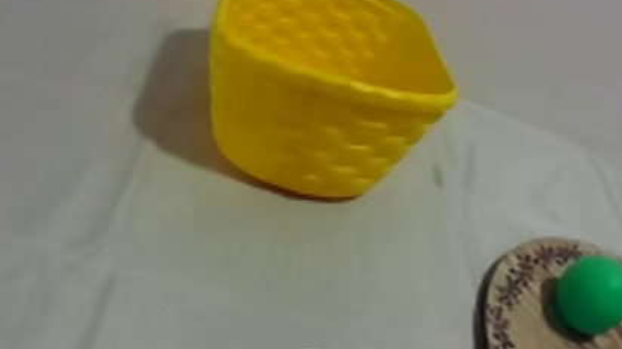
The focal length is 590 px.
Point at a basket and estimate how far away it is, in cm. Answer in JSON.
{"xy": [325, 83], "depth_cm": 36.9}
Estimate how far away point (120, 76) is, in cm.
50.3
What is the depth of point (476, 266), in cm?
46.6
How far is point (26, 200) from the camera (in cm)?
37.3
